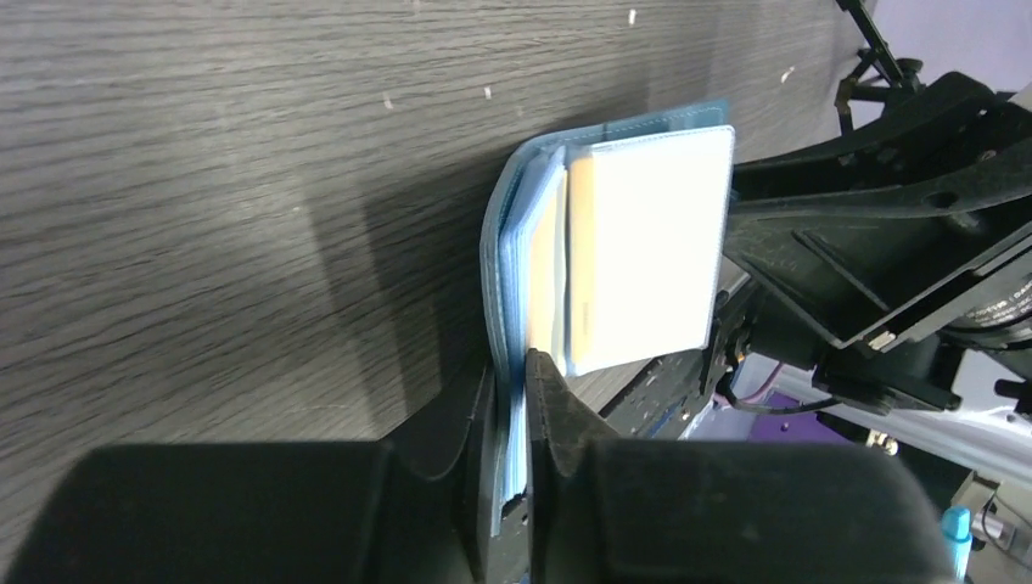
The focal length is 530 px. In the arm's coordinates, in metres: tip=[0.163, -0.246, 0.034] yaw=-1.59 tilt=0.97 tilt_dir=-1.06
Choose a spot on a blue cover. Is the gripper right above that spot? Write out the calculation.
Blue cover: pixel (495, 291)
Going straight down, the gripper lands at: (443, 331)
Error right in the image: about -0.012 m (measured in the arm's xy plane; from this camera angle, the point appears right of the landing spot)
Error up in the image: about 0.027 m
Image right, in the arm's axes = (cos(yaw), sin(yaw)) = (cos(-1.59), sin(-1.59)) = (-0.019, -1.000)
Image up, in the arm's axes = (-sin(yaw), cos(yaw)) = (1.000, -0.019)
Move = error right * image right + error up * image up = -0.012 * (-0.019, -1.000) + 0.027 * (1.000, -0.019) = (0.027, 0.011) m
Goal = tip + move = (0.163, -0.246) + (0.027, 0.011) = (0.190, -0.235) m
Length of the move = sqrt(0.027^2 + 0.011^2) = 0.029 m
Lined up (within 0.02 m)? 0.029 >= 0.02, so no
